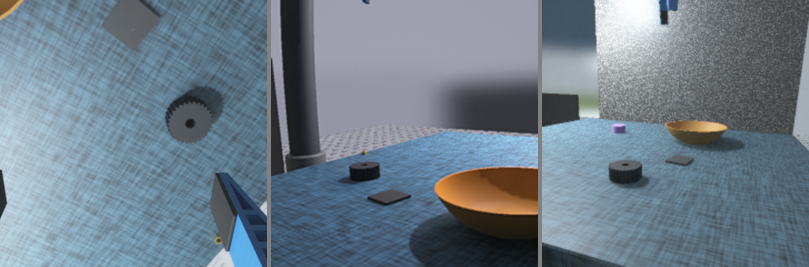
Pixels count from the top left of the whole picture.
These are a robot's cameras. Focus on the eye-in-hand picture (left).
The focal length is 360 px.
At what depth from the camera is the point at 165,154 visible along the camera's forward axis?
473 millimetres

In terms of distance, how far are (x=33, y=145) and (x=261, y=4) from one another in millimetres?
319

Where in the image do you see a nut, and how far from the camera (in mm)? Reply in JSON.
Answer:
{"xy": [216, 237], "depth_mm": 530}

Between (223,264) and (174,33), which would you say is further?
(223,264)

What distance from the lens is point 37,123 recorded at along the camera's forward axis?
0.443 meters

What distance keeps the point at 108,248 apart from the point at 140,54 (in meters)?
0.295

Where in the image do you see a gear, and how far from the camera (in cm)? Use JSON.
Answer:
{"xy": [191, 126], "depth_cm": 43.6}

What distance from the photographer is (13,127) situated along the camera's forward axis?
1.453 ft

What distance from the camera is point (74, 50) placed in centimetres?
40.7

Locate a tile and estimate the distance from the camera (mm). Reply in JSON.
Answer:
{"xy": [130, 22], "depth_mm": 394}

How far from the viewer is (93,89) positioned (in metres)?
0.429

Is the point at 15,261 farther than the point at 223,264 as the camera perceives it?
No

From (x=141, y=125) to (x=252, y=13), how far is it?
0.597 ft

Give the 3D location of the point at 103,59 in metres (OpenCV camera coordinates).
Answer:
(-0.035, -0.087, 0.414)

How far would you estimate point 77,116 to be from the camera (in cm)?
44.2

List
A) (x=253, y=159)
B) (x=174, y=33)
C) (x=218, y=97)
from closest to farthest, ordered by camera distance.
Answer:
1. (x=174, y=33)
2. (x=218, y=97)
3. (x=253, y=159)

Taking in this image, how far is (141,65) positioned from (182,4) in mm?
80

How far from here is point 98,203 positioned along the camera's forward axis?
1.641 ft

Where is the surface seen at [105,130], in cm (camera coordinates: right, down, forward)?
(-3.6, -0.4, 45.3)

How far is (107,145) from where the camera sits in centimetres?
46.2
